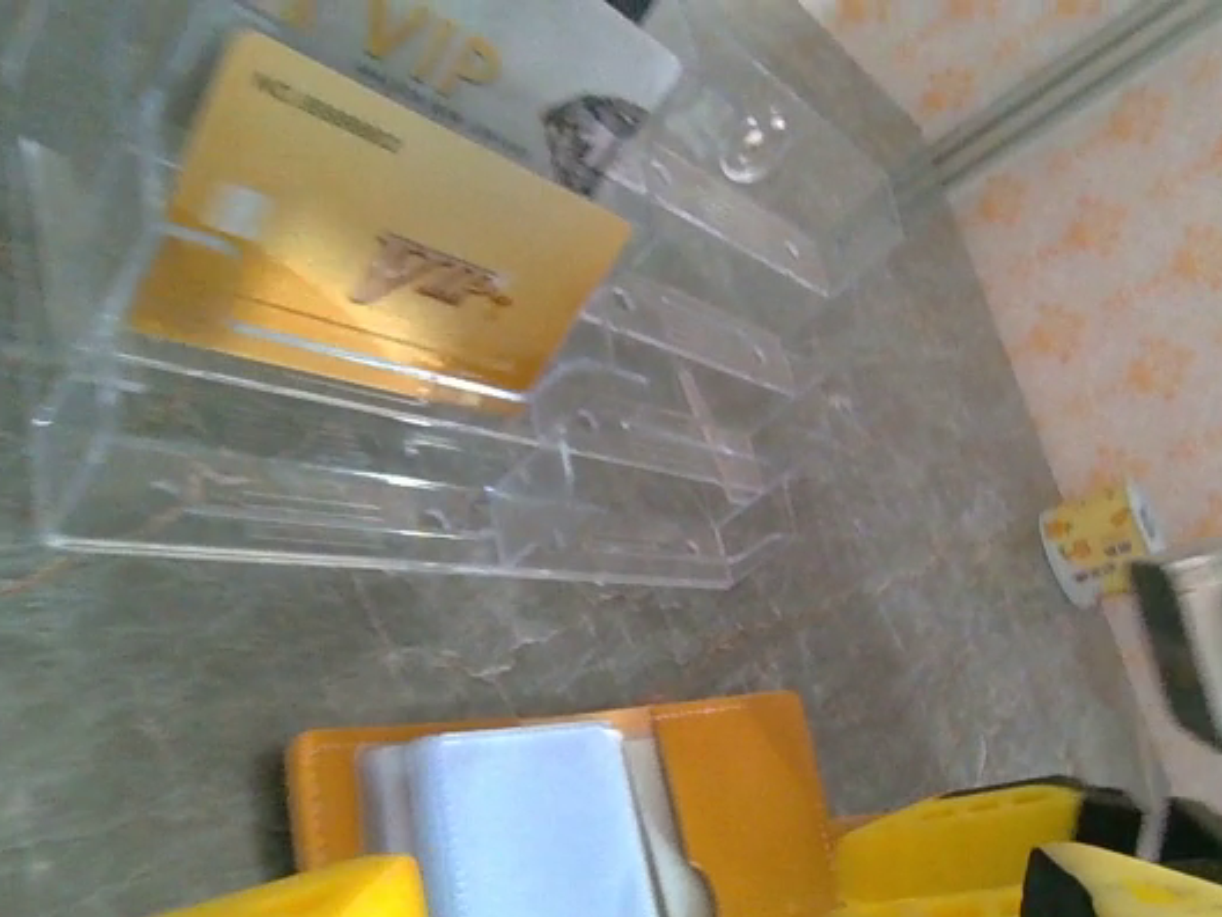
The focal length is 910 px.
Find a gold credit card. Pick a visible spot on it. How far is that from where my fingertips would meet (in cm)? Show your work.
Where the fingertips would meet: pixel (724, 895), depth ≈ 9.4 cm
Gold credit card: pixel (366, 244), depth ≈ 16.6 cm
Forward = object depth - fingertip depth = 16.6 - 9.4 = 7.2 cm
Right of the fingertips ≈ -6.5 cm
Down from the fingertips ≈ -9.2 cm
Total distance = sqrt(forward^2 + right^2 + down^2) = sqrt(7.2^2 + (-6.5)^2 + (-9.2)^2) = 13.4 cm
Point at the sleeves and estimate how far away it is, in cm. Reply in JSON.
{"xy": [542, 906], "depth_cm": 18.7}
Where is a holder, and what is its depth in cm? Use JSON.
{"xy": [748, 860], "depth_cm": 24.9}
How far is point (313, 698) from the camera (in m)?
0.181
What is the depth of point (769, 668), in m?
0.310
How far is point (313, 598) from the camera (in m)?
0.189
